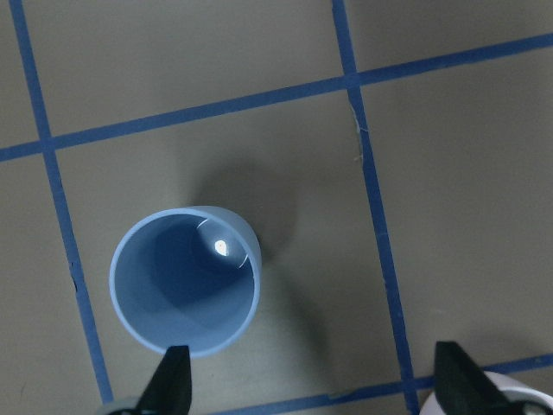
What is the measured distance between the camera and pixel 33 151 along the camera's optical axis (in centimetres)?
31.3

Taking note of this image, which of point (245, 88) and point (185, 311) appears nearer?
point (185, 311)

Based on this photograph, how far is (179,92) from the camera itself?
1.002 feet

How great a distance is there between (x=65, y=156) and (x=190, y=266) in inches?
5.17

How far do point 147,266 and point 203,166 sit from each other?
94 mm

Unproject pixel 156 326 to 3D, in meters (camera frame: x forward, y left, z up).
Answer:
(0.232, 0.070, -0.068)

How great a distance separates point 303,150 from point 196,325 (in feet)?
0.485

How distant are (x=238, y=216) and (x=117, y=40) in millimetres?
163

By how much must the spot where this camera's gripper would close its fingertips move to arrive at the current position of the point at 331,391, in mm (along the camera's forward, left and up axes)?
(161, -30, -89)

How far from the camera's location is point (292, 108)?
0.996ft

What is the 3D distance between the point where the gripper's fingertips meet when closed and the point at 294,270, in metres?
0.154

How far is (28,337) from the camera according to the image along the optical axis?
32.7 centimetres

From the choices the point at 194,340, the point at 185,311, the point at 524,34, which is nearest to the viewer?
the point at 194,340

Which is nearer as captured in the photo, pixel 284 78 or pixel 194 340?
pixel 194 340

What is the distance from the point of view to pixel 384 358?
317 mm

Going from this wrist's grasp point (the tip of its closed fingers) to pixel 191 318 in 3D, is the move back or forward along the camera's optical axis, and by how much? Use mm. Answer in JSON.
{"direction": "forward", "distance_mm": 91}

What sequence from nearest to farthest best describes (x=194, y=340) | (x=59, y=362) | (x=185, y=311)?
(x=194, y=340) → (x=185, y=311) → (x=59, y=362)

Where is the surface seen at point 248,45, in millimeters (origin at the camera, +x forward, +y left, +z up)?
(301, 23, 123)

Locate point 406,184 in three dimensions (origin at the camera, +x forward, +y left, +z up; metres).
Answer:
(0.305, -0.097, 0.019)

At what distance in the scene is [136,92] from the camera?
1.006ft

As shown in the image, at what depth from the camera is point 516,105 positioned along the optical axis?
0.975 feet

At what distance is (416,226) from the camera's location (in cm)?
30.8

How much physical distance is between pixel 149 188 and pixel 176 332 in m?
0.126

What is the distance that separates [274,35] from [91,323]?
0.881 feet

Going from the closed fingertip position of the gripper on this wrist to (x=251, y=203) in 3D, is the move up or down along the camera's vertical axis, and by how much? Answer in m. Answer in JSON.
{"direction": "up", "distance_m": 0.062}

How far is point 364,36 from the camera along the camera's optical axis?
29.7 cm
